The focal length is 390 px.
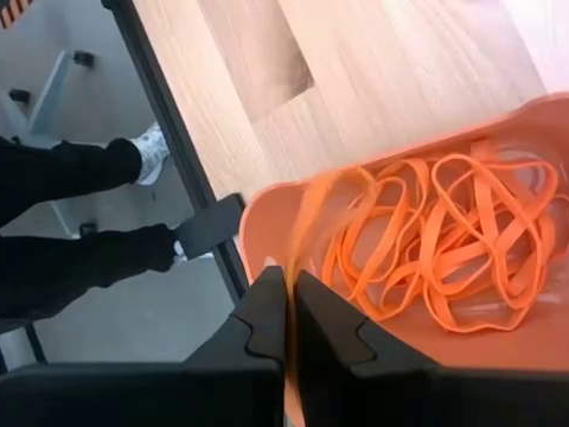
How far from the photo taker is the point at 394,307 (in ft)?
0.70

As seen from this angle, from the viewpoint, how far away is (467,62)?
19.6cm

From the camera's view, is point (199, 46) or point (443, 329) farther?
point (199, 46)

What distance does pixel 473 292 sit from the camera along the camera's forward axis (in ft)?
0.64

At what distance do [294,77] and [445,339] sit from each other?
6.40 inches

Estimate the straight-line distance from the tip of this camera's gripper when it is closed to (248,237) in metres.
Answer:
0.08

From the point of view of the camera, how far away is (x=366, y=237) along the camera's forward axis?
21.9cm

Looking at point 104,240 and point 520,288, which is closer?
point 520,288

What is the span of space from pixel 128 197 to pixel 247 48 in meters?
1.18

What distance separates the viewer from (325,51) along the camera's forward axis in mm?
219

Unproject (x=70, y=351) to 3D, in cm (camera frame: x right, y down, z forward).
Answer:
(-92.3, 59.5, 157.5)

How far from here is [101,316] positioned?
1.47m

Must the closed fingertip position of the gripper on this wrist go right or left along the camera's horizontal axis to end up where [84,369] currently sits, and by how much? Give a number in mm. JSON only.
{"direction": "left", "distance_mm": 20}

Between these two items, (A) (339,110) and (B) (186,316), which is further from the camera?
(B) (186,316)

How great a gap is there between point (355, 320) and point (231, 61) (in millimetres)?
209

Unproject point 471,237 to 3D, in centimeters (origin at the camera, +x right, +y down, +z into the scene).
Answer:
(8.9, 1.2, 19.2)

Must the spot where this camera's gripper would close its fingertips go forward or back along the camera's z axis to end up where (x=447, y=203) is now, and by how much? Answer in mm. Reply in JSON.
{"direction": "forward", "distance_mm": 73}

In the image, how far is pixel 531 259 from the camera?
0.18m

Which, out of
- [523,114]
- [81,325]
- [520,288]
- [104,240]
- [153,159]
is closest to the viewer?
[523,114]

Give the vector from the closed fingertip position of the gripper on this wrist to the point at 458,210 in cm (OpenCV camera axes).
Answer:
(7.6, -2.1, 7.1)

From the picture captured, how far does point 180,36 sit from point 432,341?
0.24m

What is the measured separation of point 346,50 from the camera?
215 mm

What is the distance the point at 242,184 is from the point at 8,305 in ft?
2.08

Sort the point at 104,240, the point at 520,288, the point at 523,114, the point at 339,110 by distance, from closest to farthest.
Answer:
1. the point at 523,114
2. the point at 520,288
3. the point at 339,110
4. the point at 104,240

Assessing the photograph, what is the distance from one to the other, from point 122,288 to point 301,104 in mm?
1379

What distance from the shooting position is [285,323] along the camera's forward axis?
0.241 ft

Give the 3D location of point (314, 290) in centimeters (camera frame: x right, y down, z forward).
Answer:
(0.7, 1.8, 8.9)
